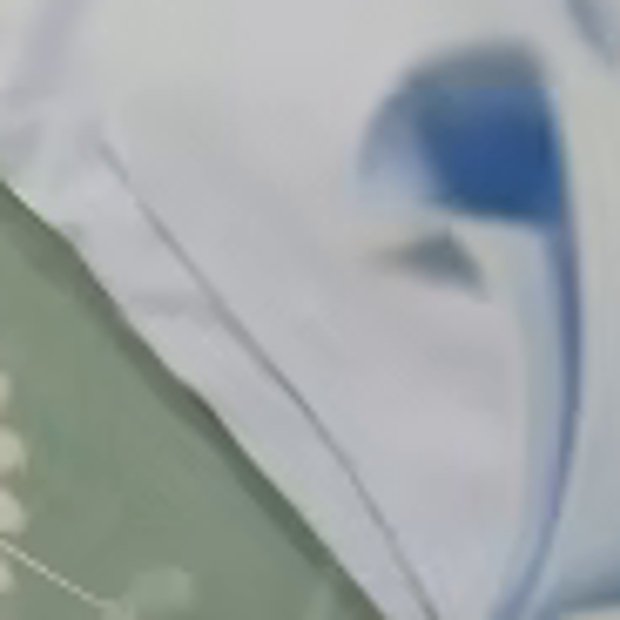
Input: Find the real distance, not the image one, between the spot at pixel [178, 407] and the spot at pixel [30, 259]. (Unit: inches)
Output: ~3 inches.
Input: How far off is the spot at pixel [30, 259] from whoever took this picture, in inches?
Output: ~19 inches.
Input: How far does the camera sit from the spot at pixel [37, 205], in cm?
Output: ~46 centimeters.
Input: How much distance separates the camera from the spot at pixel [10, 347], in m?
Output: ~0.48 meters.
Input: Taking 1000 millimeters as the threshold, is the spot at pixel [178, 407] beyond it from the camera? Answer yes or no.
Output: No.
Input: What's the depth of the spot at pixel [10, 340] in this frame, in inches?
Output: ~19 inches.
